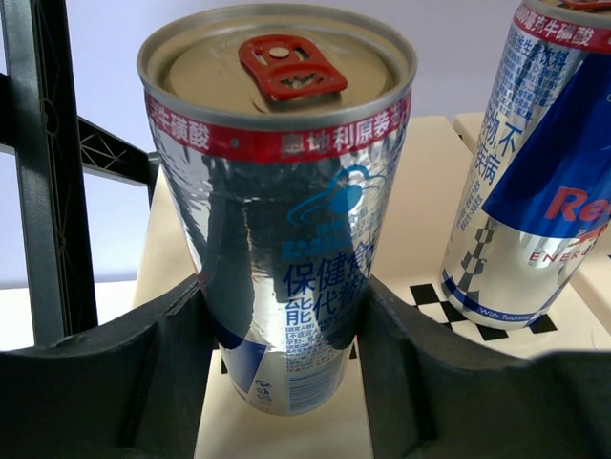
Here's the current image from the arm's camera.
Range to the spot at pixel (56, 386), in cm? Approx. 5.0 centimetres.
Range to the spot at pixel (51, 328), in cm? Approx. 13.0 centimetres.
Range to the spot at pixel (518, 328), in cm? Approx. 17.5 centimetres.
Range to the spot at pixel (292, 187), in cm? Approx. 6.6 centimetres.
Range to the spot at pixel (488, 76), in cm? Approx. 34.7 centimetres.
Range to the spot at pixel (532, 243), in cm? Approx. 13.5 centimetres.
Tell me the distance from the viewpoint to the spot at pixel (253, 312). (Unit: cm) Approx. 9.5 centimetres.
